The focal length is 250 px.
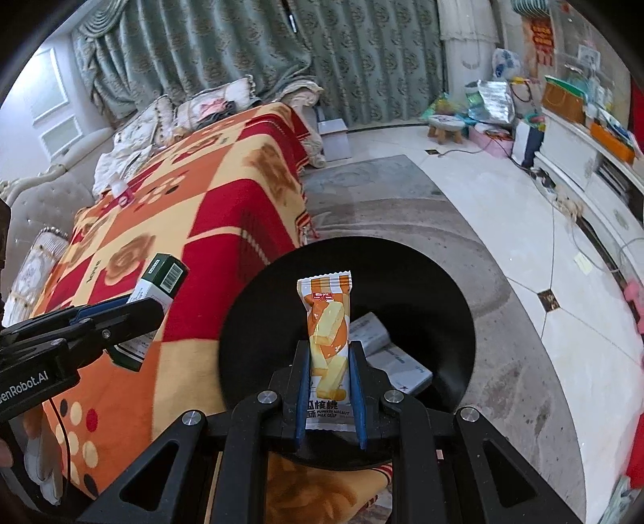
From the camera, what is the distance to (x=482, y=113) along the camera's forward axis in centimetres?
113.0

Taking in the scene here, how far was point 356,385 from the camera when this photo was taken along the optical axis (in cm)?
8.9

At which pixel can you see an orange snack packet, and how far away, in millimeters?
[327, 323], 116 millimeters

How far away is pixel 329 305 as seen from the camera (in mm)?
122

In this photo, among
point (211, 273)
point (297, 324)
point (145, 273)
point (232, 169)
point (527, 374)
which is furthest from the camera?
point (527, 374)

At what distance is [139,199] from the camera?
0.463 meters

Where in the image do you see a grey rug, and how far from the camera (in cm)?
(382, 190), 106.3 cm

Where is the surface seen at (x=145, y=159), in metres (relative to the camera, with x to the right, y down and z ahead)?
(-1.237, -0.885, 1.223)

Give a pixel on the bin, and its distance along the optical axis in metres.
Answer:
(403, 274), 0.221 metres

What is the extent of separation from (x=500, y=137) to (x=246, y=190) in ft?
5.526

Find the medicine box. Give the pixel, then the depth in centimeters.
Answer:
(159, 286), 11.8 centimeters

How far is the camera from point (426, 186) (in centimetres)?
103.1

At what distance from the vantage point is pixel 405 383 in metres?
0.238

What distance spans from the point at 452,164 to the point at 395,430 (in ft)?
4.822

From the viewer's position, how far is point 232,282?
8.91 inches

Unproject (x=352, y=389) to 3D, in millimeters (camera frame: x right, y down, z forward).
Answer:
(12, 42, 95)

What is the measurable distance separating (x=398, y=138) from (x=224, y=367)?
1.778 metres

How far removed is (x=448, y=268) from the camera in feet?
2.428

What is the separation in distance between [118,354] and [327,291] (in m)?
0.119

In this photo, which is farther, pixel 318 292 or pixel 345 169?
pixel 345 169

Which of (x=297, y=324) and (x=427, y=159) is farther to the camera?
(x=427, y=159)
